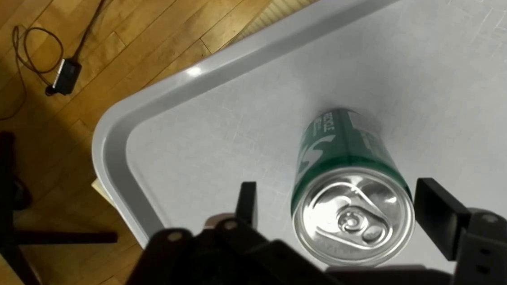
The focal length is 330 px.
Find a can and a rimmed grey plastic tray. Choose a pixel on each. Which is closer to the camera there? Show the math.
Can: at (351, 201), depth ≈ 14.5 cm
Rimmed grey plastic tray: at (443, 65), depth ≈ 21.5 cm
Depths: 14.5 < 21.5
Closer to the camera: can
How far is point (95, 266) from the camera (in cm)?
128.5
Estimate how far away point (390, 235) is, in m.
0.15
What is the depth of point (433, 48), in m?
0.21
